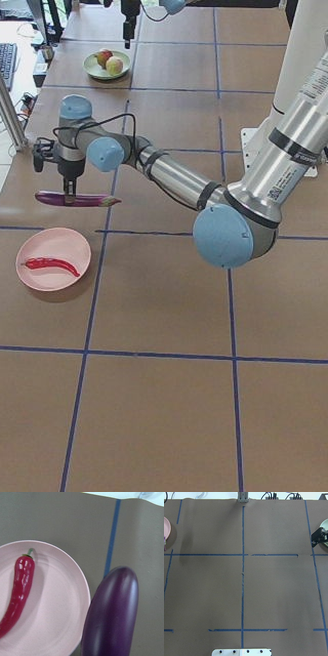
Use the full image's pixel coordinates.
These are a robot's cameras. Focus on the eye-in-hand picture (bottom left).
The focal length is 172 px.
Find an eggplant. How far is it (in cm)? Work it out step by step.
Position in the image: (111, 621)
Endpoints: (87, 615), (135, 622)
Apparent size = √((135 - 87)² + (622 - 615)²) = 49 px
Physical size ≈ 3.7 cm
Distance from the camera = focal length × physical size / apparent size = 172 × 3.7 / 49 = 13.0 cm
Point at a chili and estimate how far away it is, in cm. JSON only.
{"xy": [18, 591], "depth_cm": 29.8}
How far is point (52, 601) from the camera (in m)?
0.316
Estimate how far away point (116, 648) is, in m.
0.118
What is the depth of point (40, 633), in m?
0.303
